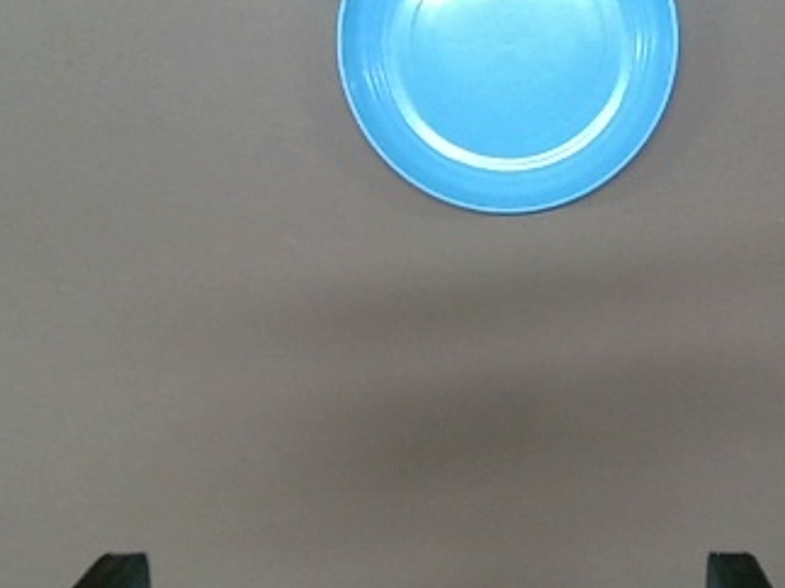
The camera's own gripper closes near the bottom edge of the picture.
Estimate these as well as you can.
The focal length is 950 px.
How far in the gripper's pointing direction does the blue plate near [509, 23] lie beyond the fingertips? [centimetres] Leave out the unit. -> 41.1
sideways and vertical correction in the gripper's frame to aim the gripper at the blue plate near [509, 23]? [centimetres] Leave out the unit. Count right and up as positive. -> +2.0, +14.2
